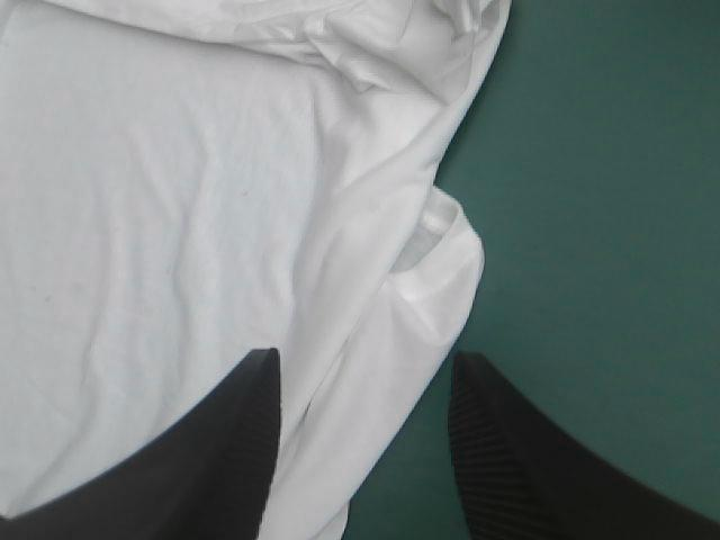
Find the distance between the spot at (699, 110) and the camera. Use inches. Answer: 13.9 inches
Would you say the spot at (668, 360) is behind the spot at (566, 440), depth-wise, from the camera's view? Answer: yes
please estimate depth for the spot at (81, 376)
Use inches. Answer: 15.7 inches
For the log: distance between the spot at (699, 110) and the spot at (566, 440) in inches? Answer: 13.6 inches
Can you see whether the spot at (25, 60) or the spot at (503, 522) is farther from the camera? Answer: the spot at (25, 60)
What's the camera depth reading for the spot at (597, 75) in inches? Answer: 14.5 inches
